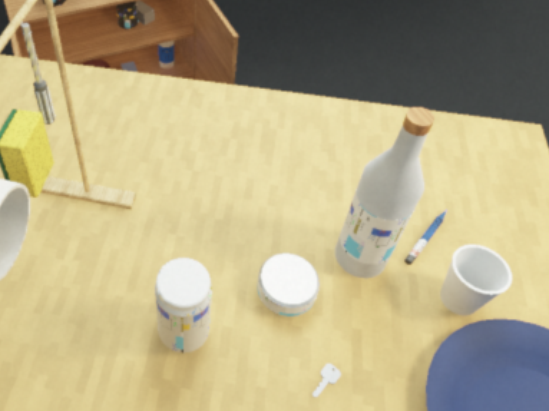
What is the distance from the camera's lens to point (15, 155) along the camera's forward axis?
0.550 m

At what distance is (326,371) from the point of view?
0.795m

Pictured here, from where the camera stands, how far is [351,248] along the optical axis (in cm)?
84.7

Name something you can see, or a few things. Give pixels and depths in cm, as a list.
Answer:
- jar (182, 304): 67.5 cm
- bottle (384, 201): 74.2 cm
- sponge (25, 151): 54.8 cm

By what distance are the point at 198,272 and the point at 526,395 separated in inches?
17.51

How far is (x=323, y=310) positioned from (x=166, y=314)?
250mm

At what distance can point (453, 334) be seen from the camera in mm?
831

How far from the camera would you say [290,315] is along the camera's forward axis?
2.722 ft

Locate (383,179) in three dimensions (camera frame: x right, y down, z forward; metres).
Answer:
(0.129, -0.035, 0.732)

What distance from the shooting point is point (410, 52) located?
8.800 feet

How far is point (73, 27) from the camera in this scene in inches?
75.15

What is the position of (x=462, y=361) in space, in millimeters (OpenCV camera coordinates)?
(234, 196, 823)

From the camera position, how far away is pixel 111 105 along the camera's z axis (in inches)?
40.80
